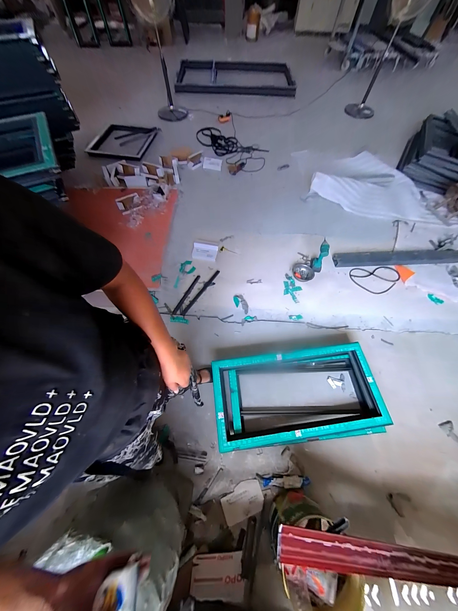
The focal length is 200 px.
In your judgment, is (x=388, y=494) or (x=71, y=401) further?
(x=388, y=494)

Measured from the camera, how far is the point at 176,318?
151.1cm

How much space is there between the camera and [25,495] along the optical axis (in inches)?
7.08

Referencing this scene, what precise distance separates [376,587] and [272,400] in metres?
0.923

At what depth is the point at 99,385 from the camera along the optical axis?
0.226 metres

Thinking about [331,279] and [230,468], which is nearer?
[230,468]

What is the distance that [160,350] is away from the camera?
44.1 centimetres

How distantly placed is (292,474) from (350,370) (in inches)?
28.76

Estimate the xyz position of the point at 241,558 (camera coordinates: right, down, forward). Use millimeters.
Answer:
(62, 1253, 981)

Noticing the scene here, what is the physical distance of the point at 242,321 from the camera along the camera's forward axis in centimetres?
152.7

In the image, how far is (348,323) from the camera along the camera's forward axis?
5.087 ft

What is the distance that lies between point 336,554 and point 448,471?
981 millimetres

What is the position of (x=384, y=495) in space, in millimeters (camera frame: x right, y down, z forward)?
(886, 1081, 1129)

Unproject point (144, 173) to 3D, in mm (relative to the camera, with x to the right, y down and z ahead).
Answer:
(-939, -1466, 2196)

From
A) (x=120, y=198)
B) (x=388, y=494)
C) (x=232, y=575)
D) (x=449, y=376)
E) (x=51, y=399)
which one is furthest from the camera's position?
(x=120, y=198)

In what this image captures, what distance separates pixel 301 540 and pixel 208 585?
62.4 cm

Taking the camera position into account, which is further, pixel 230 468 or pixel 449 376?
pixel 449 376

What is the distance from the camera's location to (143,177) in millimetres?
2212

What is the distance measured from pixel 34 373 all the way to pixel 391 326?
2001 millimetres

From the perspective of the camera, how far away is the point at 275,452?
3.867ft

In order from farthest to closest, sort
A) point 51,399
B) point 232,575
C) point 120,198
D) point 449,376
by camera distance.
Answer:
point 120,198, point 449,376, point 232,575, point 51,399

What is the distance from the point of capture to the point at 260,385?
133.9cm

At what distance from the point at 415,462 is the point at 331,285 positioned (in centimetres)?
124.0
